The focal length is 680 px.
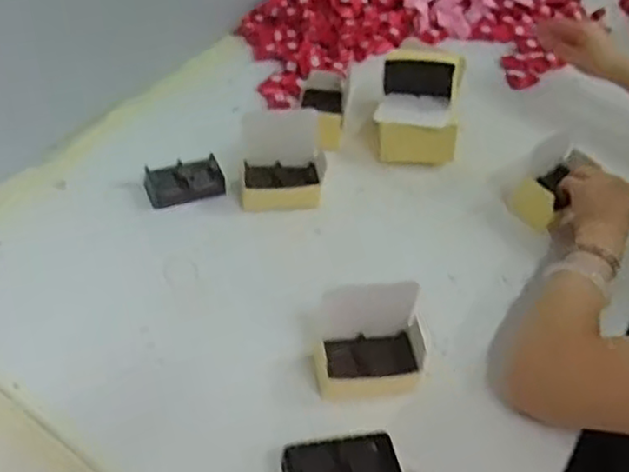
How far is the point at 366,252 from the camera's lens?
79.6 centimetres

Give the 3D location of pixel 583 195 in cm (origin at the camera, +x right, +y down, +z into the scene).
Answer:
(31.2, -4.8, 82.1)

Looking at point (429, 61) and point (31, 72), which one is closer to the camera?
point (31, 72)

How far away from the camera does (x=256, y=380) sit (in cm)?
68.1

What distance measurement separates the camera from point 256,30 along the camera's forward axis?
3.502ft

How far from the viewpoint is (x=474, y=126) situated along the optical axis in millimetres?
947

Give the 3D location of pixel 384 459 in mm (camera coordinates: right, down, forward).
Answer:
(59, 190, 588)

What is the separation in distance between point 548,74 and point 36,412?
880mm

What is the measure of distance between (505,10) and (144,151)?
673 millimetres

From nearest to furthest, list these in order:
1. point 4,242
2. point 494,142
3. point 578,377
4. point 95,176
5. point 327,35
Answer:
point 578,377 → point 4,242 → point 95,176 → point 494,142 → point 327,35

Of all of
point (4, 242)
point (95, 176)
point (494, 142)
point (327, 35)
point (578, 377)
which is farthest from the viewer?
point (327, 35)

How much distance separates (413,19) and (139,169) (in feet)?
1.808

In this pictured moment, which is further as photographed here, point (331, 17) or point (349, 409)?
point (331, 17)

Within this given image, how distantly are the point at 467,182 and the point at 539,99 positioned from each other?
10.83 inches

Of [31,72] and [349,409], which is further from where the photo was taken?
[31,72]

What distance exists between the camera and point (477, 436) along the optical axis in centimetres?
65.1

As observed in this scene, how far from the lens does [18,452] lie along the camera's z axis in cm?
58.1

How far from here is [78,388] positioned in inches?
25.70

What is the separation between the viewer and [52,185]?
825mm

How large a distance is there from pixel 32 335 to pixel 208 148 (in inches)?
12.83

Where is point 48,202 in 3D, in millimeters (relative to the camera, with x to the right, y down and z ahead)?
(-320, -40, 801)

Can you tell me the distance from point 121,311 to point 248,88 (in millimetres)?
414

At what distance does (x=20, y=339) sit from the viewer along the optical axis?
2.199 ft
